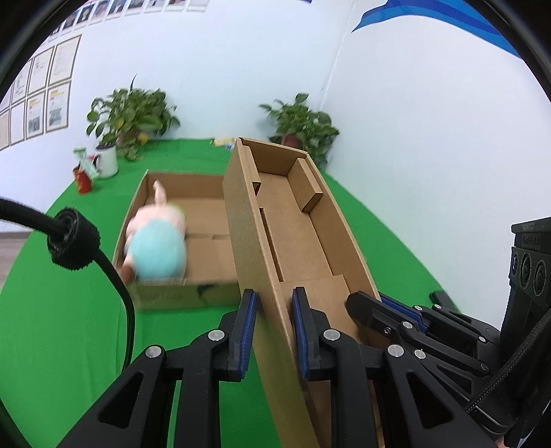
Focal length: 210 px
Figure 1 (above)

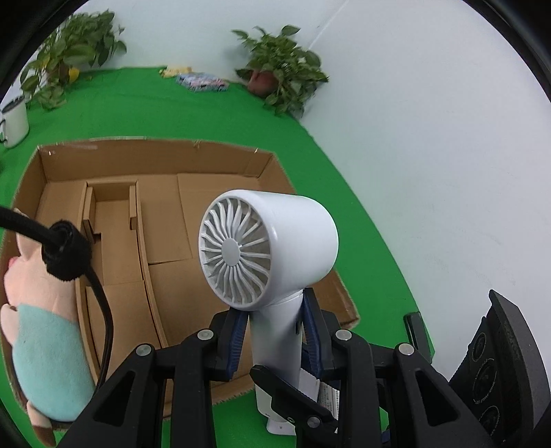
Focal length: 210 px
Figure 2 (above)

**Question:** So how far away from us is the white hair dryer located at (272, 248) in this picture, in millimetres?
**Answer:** Roughly 80 mm.

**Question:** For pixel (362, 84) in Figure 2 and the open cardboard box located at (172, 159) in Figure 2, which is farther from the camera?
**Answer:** It would be pixel (362, 84) in Figure 2.

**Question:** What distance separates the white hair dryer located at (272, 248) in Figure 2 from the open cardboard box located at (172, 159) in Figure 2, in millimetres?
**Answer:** Close to 298 mm.

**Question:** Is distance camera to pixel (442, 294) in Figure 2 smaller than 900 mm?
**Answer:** yes

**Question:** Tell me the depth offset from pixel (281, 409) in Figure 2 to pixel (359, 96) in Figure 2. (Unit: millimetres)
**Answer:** Depth difference is 479 mm.

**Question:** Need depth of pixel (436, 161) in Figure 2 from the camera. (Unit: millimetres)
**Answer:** The camera is 437 mm from pixel (436, 161) in Figure 2.

